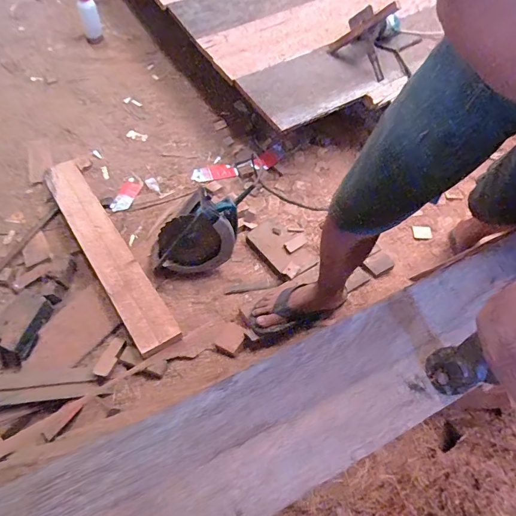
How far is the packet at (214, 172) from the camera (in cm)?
133.0
